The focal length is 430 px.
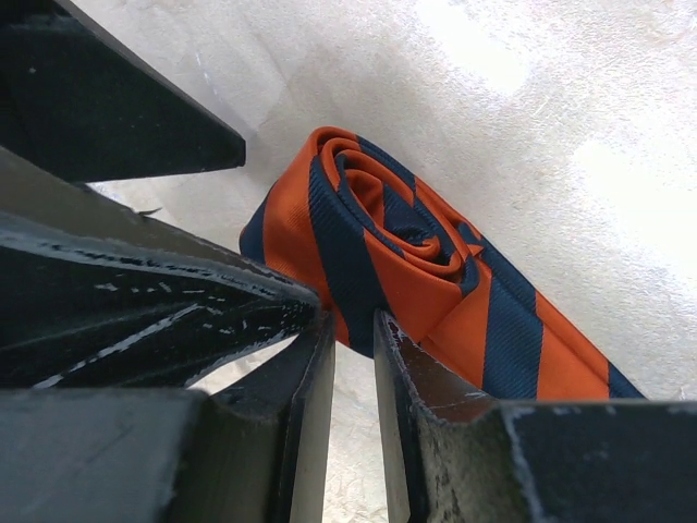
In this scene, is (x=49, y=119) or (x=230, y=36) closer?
(x=49, y=119)

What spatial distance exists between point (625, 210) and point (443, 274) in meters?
0.066

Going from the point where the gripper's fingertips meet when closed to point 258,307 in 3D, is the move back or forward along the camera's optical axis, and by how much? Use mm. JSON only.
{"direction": "back", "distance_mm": 48}

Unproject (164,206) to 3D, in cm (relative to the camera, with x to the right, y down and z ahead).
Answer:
(-9.8, -3.1, 21.7)

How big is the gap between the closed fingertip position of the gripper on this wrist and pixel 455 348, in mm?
38

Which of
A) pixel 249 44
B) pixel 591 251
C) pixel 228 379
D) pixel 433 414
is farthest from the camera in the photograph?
pixel 228 379

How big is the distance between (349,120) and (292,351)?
0.106m

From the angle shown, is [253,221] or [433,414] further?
[253,221]

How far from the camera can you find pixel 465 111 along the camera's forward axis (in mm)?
156

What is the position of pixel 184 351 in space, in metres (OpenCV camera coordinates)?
(-0.040, 0.019, 0.099)

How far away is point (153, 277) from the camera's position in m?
0.081

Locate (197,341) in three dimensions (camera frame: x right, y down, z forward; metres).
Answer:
(-0.037, 0.017, 0.099)

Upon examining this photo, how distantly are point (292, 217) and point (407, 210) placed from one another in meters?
0.040

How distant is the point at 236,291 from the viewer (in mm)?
94

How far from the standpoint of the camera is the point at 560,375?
148mm

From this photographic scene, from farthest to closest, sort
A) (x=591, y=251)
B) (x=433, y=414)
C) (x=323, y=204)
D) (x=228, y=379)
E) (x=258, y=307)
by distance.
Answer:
(x=228, y=379), (x=591, y=251), (x=323, y=204), (x=258, y=307), (x=433, y=414)

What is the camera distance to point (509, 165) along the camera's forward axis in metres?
0.153

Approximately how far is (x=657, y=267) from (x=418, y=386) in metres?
0.108

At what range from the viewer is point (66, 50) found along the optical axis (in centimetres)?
12.1

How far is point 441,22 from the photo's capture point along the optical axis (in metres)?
0.153

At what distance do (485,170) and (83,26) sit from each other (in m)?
0.133

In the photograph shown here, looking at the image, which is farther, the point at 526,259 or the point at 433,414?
the point at 526,259

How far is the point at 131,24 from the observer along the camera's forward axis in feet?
0.673

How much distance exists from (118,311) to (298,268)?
64 millimetres

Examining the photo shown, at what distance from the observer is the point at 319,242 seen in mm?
132

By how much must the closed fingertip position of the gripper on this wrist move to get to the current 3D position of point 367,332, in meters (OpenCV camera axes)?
(0.005, 0.004, -0.004)

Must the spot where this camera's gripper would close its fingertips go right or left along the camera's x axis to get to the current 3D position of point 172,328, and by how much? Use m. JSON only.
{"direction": "left", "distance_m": 0.038}
